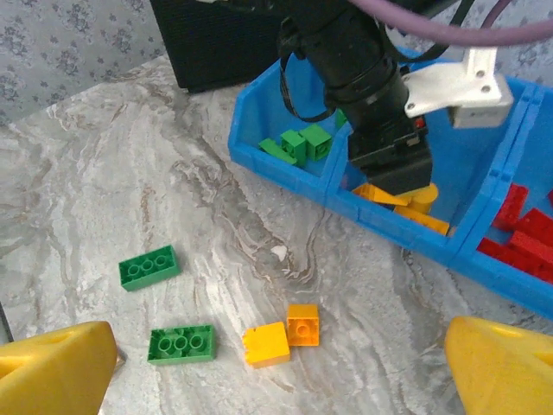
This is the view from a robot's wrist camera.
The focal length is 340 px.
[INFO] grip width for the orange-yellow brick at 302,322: 3.2 centimeters.
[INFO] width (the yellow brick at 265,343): 3.9 centimeters.
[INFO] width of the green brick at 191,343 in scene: 3.5 centimeters.
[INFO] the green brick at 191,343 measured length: 6.7 centimeters.
